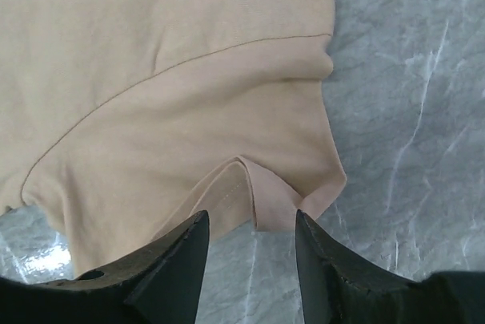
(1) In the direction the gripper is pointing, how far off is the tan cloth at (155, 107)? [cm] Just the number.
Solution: 7.5
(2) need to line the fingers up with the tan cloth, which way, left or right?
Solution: left
